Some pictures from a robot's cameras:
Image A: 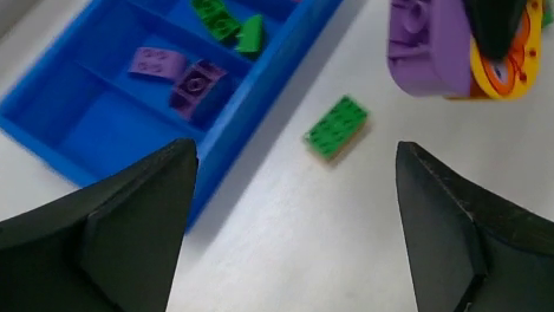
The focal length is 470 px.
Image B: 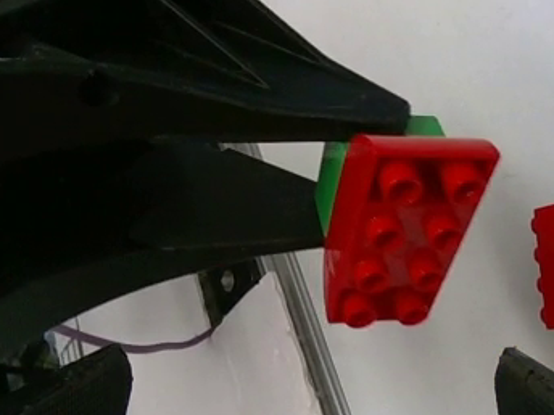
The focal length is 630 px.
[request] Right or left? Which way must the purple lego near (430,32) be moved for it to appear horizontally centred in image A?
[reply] Left.
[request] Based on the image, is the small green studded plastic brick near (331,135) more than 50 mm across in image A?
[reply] No.
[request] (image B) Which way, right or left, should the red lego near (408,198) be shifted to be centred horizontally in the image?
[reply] Left.
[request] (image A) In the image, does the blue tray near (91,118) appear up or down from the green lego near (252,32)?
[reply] Down.
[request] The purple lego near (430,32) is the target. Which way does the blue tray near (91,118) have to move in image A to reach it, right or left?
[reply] Right.
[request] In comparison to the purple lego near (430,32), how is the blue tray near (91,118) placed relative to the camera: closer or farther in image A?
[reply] Farther.
